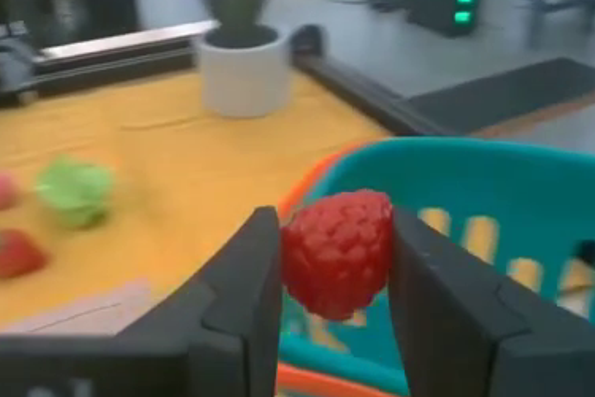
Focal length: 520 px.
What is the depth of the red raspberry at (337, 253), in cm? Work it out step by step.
Actual size ≈ 2.4 cm
Endpoints: (337, 194), (337, 319)
Size in pixels = 319 - 194 = 125 px
Depth = focal length × actual size / size in pixels = 520 × 2.4 / 125 = 10.0 cm
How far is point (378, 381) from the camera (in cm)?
16.1
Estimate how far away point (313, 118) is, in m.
0.53
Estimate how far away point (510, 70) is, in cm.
274.8
